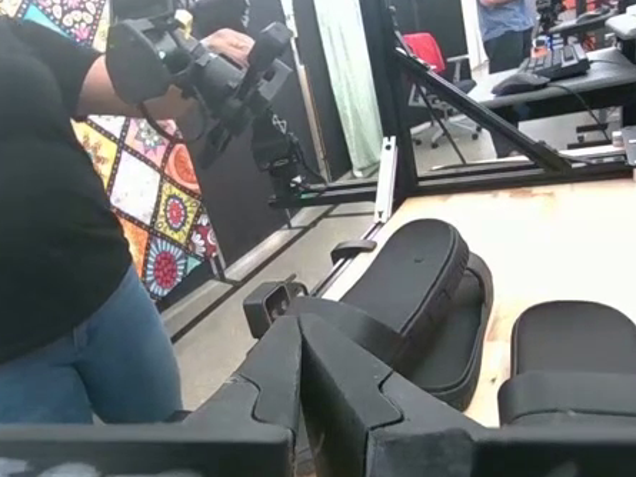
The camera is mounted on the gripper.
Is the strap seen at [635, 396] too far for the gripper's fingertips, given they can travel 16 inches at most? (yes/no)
no
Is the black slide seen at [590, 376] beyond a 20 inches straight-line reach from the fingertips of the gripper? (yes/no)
no
